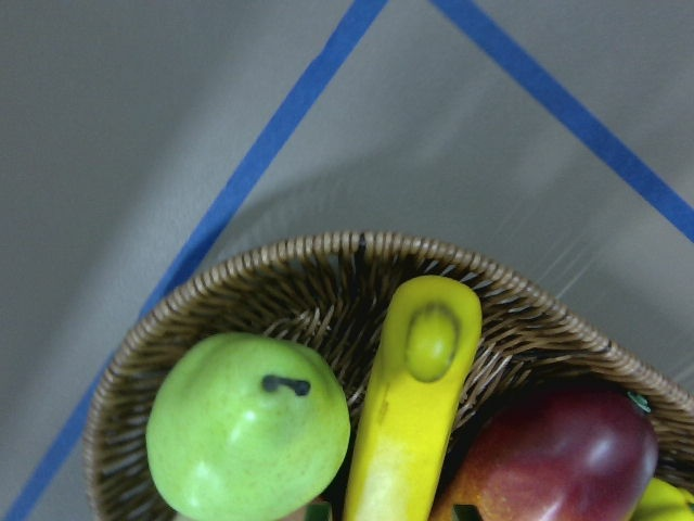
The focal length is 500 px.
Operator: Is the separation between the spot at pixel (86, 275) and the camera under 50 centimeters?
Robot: yes
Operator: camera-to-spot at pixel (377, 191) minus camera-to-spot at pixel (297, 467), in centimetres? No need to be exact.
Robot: Just about 4 centimeters.
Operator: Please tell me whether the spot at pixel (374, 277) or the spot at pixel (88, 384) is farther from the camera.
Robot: The spot at pixel (88, 384), it's more distant.
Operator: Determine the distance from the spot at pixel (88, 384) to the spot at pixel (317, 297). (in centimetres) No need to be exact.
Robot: Roughly 12 centimeters in a straight line.
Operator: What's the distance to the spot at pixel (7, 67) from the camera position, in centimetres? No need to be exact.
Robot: 19 centimeters from the camera.
